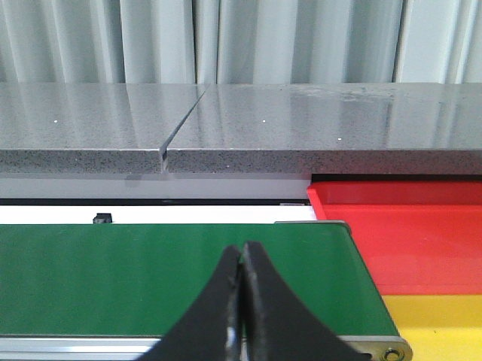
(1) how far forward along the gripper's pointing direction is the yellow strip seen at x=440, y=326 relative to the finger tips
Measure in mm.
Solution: Roughly 175 millimetres ahead of the tips.
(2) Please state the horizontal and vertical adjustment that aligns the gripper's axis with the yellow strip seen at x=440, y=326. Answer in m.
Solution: You'd move 0.181 metres right and 0.183 metres down.
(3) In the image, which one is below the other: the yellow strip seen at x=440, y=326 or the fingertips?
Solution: The yellow strip seen at x=440, y=326 appears below the fingertips in the image.
